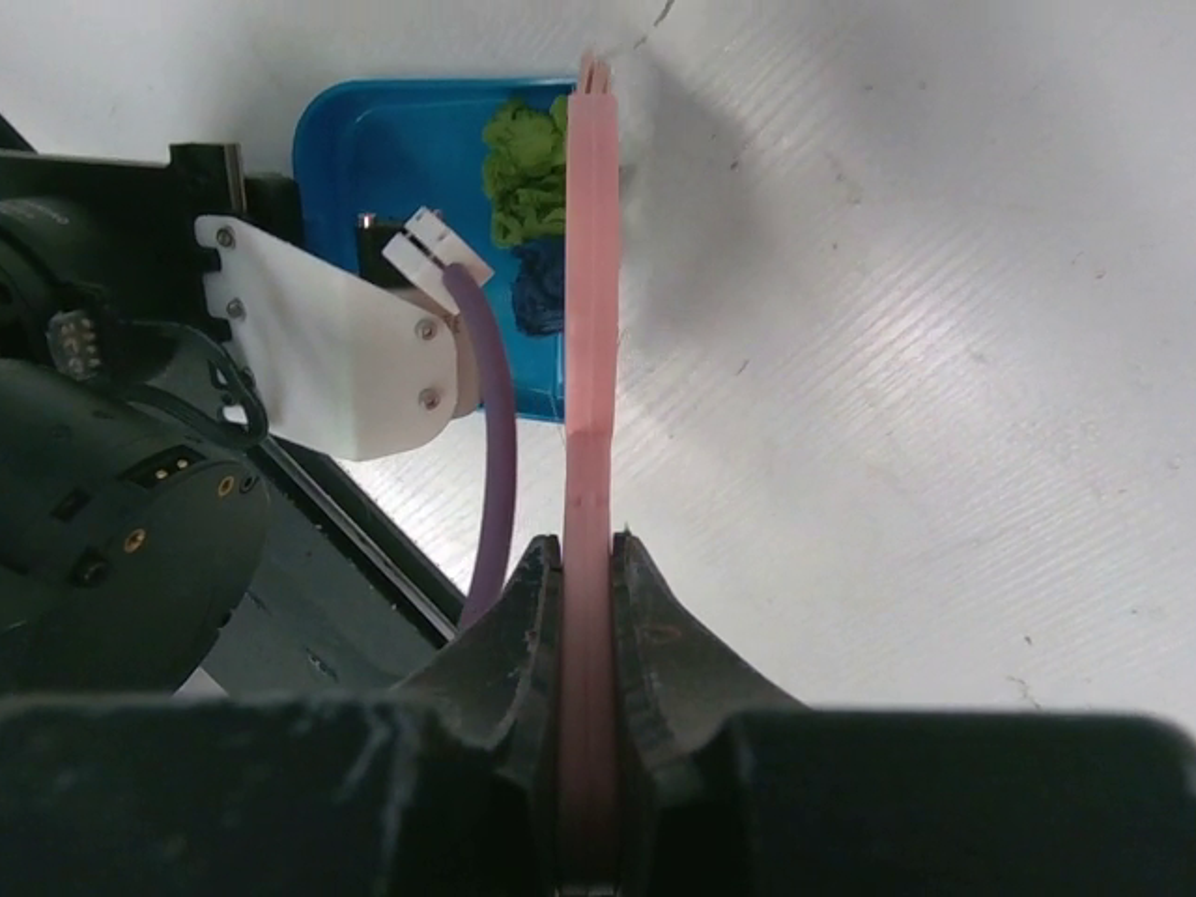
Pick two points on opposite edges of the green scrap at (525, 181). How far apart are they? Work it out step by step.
Real size ≈ 4.6 cm
Endpoints: (525, 105), (525, 242)
Size in the image = 242 − 105 = 137 px
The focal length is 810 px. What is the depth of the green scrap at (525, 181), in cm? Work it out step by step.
Distance from the camera = focal length × real size ÷ size in the image = 810 × 4.6 ÷ 137 = 27.2 cm
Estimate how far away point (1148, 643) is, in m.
0.30
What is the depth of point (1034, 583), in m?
0.30
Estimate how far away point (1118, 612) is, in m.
0.30
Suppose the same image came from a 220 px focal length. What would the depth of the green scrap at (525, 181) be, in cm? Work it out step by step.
Distance from the camera = focal length × real size ÷ size in the image = 220 × 4.6 ÷ 137 = 7.4 cm
